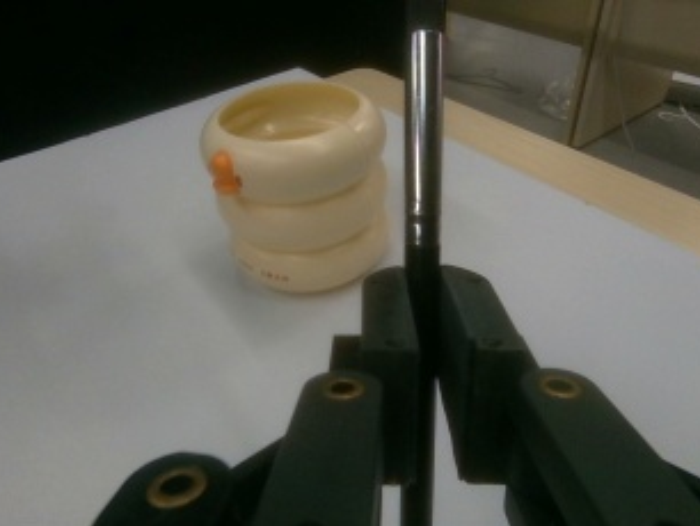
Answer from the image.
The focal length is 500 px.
- the holder span across: 9 cm
- camera-nearest of the stick and the holder: the stick
